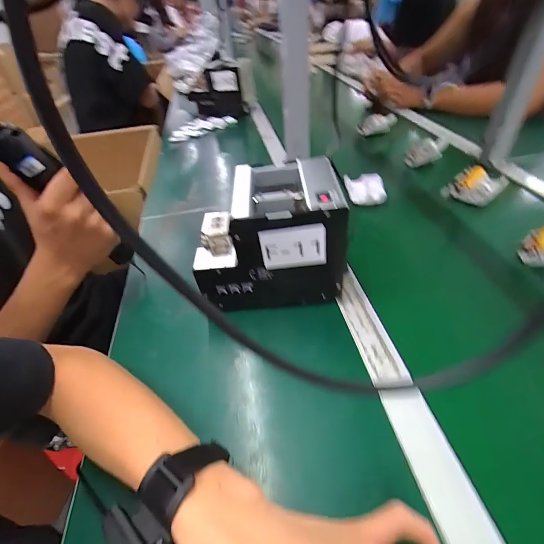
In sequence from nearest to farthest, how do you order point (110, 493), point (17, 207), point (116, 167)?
point (110, 493), point (17, 207), point (116, 167)

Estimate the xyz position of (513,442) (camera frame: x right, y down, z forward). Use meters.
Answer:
(0.262, 0.185, 0.334)

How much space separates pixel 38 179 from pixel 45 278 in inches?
4.54

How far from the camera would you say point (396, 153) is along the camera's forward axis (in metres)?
0.90

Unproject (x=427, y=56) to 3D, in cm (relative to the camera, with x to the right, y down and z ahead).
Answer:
(59.5, -82.5, 118.0)

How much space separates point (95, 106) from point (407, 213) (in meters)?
1.29

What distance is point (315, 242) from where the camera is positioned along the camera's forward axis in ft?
1.11

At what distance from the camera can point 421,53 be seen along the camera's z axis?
1141 mm

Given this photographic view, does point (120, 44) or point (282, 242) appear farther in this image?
point (120, 44)

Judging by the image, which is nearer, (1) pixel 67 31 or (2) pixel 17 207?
(2) pixel 17 207

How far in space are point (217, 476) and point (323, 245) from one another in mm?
235

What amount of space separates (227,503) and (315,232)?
244mm

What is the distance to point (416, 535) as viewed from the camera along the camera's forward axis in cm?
19.3

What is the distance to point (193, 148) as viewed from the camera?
0.80 metres

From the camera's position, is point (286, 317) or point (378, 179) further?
point (378, 179)

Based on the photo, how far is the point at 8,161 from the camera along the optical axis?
315 mm

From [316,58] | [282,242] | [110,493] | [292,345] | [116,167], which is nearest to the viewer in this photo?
[110,493]

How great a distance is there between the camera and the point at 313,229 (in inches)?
12.85

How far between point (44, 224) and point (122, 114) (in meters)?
1.12

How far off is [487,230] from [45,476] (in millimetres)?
1085

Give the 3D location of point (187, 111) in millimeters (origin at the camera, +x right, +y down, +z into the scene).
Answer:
(-325, -616, 1178)

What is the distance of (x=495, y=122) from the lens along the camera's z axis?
600 mm

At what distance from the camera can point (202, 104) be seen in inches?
42.02
